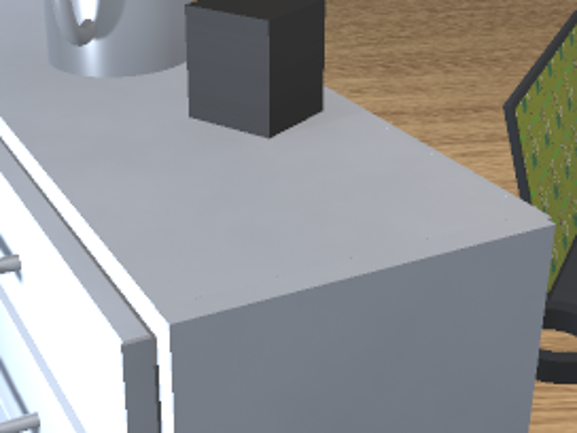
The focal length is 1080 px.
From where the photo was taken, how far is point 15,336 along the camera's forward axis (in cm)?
56.0

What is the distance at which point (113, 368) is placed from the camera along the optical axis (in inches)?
15.48

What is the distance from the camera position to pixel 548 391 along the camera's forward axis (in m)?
0.992

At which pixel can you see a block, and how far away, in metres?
(255, 58), 0.498 metres

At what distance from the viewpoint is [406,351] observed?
42.0cm
